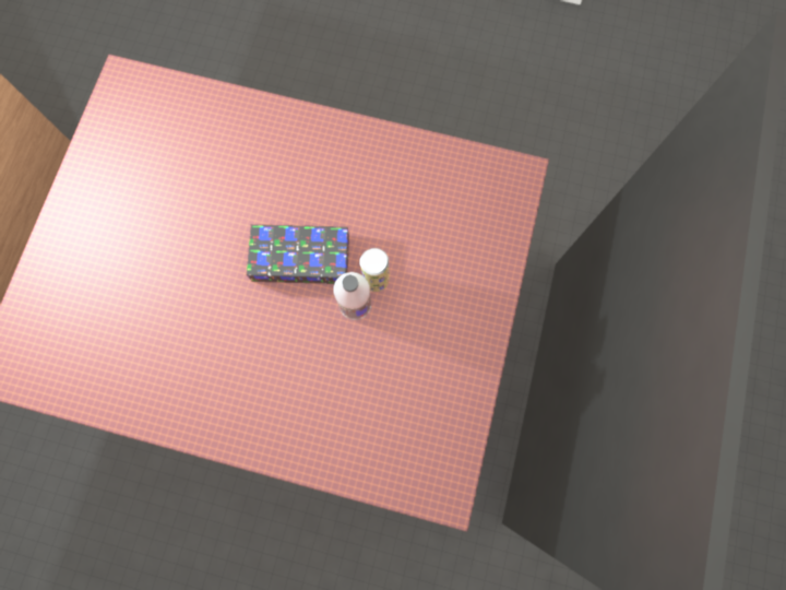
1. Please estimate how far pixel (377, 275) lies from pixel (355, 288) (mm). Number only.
69
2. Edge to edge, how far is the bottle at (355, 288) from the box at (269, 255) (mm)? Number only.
13
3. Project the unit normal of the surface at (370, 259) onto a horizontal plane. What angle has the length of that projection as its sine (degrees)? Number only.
1
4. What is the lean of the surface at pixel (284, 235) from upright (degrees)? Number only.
90
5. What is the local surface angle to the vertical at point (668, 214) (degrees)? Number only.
0
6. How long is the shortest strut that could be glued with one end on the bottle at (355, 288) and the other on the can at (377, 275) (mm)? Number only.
8
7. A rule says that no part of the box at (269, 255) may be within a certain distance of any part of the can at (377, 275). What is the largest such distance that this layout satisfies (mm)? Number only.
34
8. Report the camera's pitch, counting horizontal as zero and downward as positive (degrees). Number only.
76
